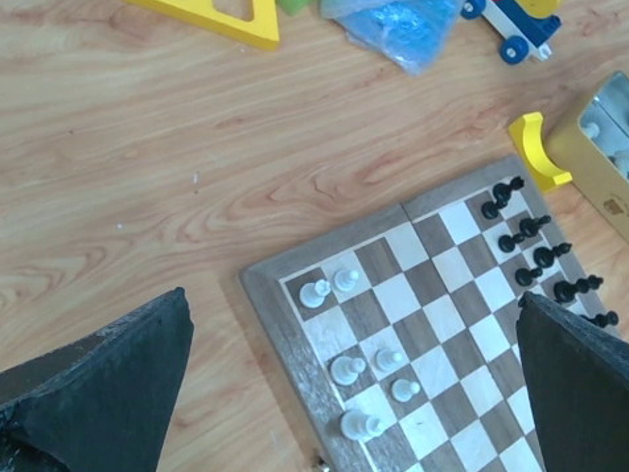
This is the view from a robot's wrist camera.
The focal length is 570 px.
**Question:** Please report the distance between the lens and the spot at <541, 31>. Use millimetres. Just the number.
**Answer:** 554

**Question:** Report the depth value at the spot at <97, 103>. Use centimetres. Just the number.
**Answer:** 42.7

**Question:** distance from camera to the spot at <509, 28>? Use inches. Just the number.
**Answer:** 22.5

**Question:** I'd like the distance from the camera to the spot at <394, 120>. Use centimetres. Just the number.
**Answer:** 51.3

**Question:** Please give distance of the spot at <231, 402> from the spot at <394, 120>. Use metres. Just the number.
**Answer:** 0.279

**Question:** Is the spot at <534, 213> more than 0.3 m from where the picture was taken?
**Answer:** yes

